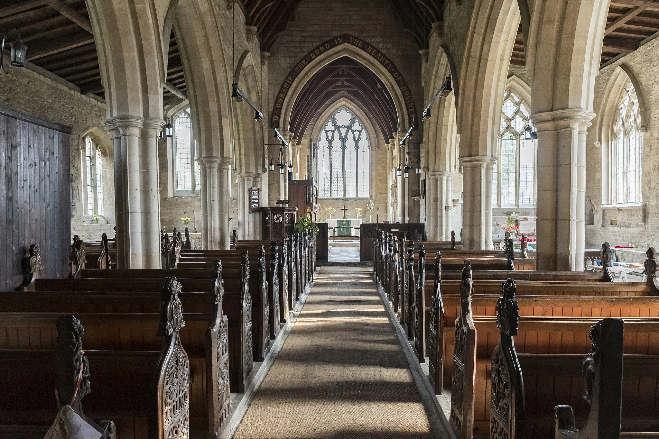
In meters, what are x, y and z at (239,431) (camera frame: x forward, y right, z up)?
(2.65, -0.55, -1.29)

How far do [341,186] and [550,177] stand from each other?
1988 centimetres

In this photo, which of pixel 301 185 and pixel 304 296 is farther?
pixel 301 185

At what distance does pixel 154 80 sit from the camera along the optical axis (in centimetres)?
555

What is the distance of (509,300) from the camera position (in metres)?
1.77

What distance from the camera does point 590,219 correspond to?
40.9 ft

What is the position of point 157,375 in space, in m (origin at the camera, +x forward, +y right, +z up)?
(1.68, -0.66, -0.60)

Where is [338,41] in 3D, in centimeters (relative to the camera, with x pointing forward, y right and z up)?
(1390, 30, 569)

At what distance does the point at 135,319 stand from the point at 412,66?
1338 cm

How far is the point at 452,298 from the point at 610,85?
11.2m

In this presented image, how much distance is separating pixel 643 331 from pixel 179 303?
2185mm

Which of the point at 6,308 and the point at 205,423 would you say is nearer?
the point at 205,423

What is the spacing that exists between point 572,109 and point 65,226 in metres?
5.56

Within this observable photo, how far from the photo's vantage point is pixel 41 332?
92.0 inches

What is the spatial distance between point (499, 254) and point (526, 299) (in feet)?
11.4

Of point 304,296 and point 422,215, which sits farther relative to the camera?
point 422,215

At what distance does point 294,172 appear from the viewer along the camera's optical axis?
21359 mm

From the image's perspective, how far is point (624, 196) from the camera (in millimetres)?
11227

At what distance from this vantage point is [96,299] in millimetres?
2977

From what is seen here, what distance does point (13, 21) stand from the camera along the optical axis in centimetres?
777

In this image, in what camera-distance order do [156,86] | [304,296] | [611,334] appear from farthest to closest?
[304,296] > [156,86] > [611,334]

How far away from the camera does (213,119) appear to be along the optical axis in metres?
9.08

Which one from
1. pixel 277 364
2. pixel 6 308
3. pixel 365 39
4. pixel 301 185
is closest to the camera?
pixel 6 308
